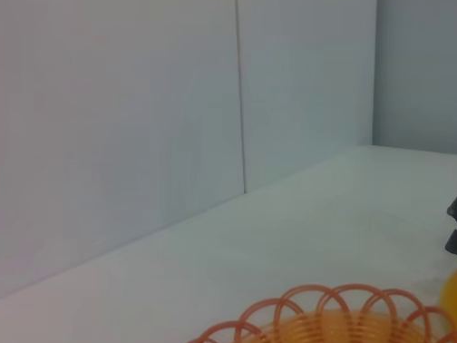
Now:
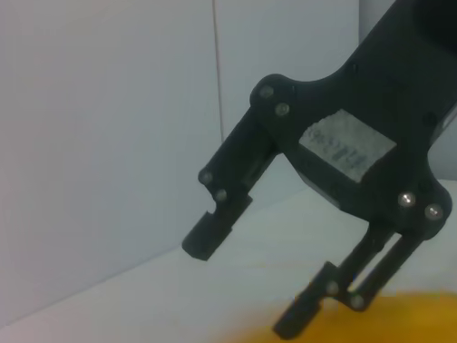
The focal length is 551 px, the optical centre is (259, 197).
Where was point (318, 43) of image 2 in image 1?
[336, 17]
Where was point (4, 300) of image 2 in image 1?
[41, 257]
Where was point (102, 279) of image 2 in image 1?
[128, 241]
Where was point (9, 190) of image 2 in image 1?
[46, 155]
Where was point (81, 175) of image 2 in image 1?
[110, 143]
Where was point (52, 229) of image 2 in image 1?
[83, 193]
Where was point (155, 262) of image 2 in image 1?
[177, 227]
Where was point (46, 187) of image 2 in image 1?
[79, 153]
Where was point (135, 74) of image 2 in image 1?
[161, 48]
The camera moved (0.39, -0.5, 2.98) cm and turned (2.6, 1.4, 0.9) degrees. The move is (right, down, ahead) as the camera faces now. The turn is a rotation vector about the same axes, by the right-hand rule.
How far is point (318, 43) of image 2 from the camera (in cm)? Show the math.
In image 1: (336, 17)
Lens distortion: small
With the camera's turn undone = (336, 17) rotated by (-2.6, -1.4, -0.9) degrees = (319, 44)
Parallax in x = 319 − 318 = 1 px, too small to triangulate
Estimated depth ≈ 78.8 cm
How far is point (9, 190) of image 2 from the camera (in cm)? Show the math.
In image 1: (46, 155)
Lens distortion: small
With the camera's turn undone = (46, 155) rotated by (-2.6, -1.4, -0.9) degrees = (30, 183)
Parallax in x = 30 − 9 = 21 px
Pixels from centre = 30 − 259 = -229 px
Depth = (focal length × move right − pixels from centre × move ahead) ÷ parallax = (551 × 0.39 − (-229) × 2.98) ÷ 21 = (214.89 − (-682.42)) ÷ 21 = 897.31 ÷ 21 = 42.7 cm
